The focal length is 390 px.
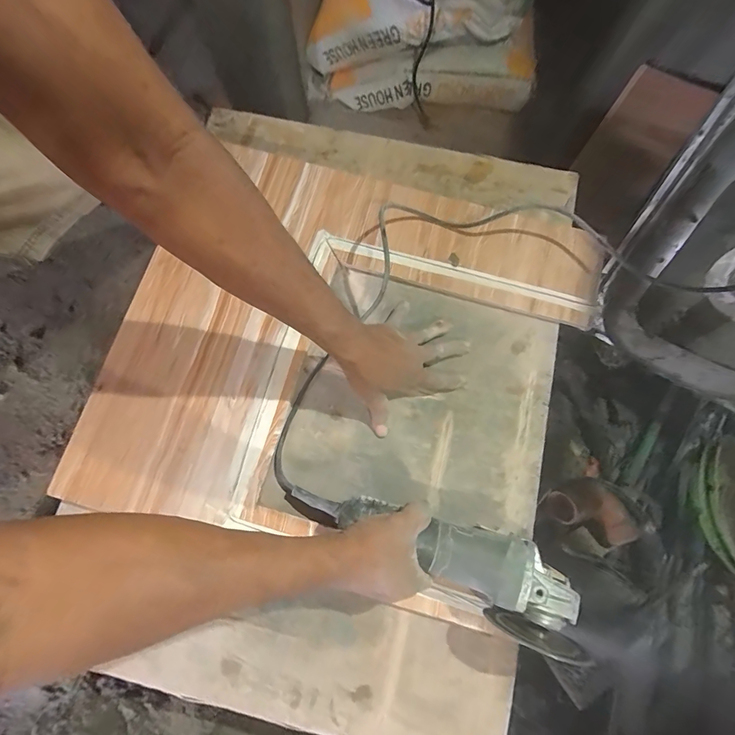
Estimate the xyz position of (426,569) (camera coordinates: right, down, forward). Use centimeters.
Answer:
(6.0, 20.5, 39.4)

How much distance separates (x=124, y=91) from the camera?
0.216m

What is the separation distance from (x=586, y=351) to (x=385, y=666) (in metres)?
0.823

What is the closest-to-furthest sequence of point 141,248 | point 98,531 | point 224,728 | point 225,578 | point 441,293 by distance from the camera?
point 98,531
point 225,578
point 441,293
point 224,728
point 141,248

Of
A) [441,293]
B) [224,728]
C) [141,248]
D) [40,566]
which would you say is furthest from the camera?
[141,248]

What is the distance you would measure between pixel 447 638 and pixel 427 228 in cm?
53.1

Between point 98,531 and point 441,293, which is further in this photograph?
point 441,293

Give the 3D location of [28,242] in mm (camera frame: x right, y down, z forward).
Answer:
(-464, -171, 530)

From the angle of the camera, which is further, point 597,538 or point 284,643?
point 597,538

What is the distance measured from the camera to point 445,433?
0.506m

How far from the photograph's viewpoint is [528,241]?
0.569 meters

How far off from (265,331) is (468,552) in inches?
14.29

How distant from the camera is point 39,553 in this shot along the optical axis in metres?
0.237

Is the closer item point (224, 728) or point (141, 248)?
point (224, 728)

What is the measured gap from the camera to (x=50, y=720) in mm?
718

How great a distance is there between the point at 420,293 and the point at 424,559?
340mm

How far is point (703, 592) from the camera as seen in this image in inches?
31.24

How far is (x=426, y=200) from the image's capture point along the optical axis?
58.4cm

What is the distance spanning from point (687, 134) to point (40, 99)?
97.7 centimetres

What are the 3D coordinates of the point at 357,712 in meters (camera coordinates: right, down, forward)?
(-0.012, 0.393, 0.441)

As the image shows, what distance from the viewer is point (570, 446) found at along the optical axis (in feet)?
2.916

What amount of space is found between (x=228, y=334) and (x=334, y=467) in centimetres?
22.9

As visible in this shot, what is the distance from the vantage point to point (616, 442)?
0.929 m
